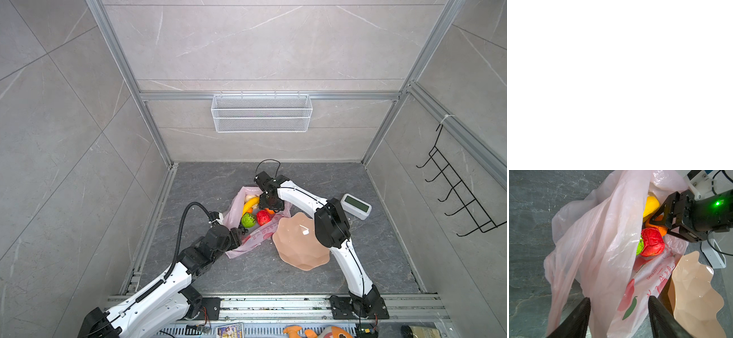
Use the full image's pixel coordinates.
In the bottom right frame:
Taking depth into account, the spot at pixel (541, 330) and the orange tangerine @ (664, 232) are 288 mm apart.
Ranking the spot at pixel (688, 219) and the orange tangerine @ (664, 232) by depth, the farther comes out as the orange tangerine @ (664, 232).
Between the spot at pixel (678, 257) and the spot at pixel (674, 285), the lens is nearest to the spot at pixel (674, 285).
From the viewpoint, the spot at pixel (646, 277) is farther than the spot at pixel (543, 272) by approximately 40 mm.
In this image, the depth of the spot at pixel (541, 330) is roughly 144 mm.
